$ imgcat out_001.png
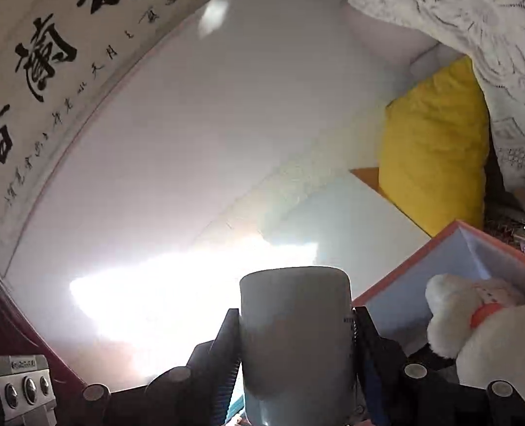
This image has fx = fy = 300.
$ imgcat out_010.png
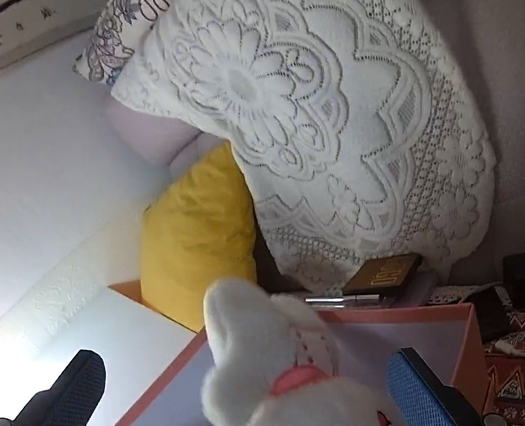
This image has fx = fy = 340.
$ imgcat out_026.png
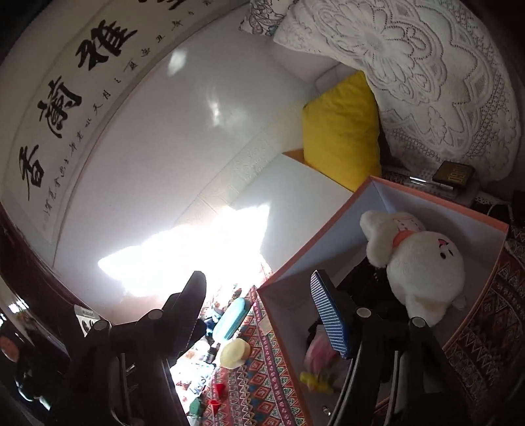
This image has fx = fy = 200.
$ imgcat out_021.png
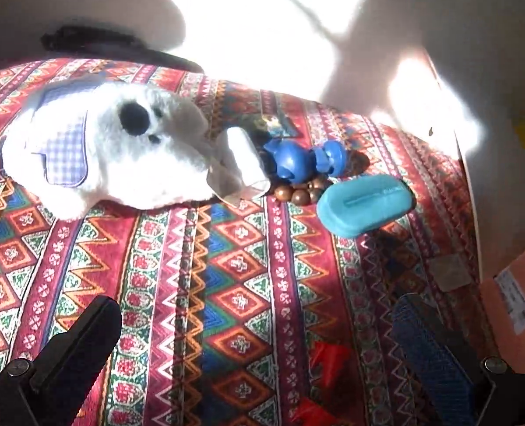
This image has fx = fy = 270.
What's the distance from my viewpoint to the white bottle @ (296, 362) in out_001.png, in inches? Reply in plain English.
Its depth is about 3.4 inches.
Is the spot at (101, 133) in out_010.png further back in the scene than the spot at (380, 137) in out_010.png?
yes
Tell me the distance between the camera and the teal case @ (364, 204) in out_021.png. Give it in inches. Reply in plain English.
Close to 11.4 inches.
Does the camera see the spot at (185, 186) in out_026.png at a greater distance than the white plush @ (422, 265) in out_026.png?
yes
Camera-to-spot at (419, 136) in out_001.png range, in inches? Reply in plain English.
Maybe 19.5 inches.
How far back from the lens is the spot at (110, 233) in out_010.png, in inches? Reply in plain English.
I'd say 32.4 inches.
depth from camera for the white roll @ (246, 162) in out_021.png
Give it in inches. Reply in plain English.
The depth is 11.0 inches.
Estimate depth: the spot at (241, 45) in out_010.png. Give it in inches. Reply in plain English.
Depth: 15.8 inches.
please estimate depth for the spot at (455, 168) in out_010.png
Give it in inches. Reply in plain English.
It's about 13.8 inches away.
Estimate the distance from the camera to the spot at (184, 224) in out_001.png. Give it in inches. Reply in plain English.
Maybe 34.0 inches.
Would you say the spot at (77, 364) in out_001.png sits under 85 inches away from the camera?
yes
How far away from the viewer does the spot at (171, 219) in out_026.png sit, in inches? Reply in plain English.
The spot at (171, 219) in out_026.png sits about 31.5 inches away.
